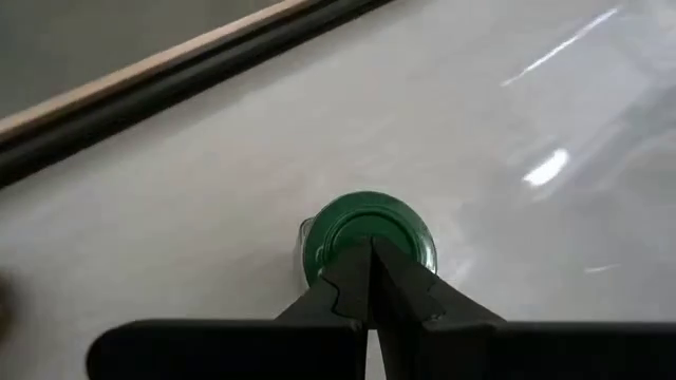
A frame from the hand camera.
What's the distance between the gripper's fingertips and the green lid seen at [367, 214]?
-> 1.2 centimetres.
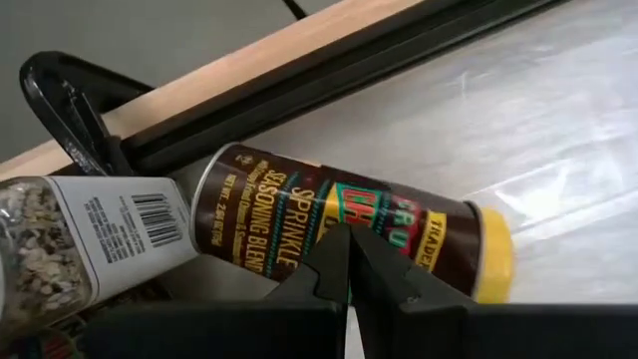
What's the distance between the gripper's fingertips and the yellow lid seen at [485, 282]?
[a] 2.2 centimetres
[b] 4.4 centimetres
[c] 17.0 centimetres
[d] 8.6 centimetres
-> [b]
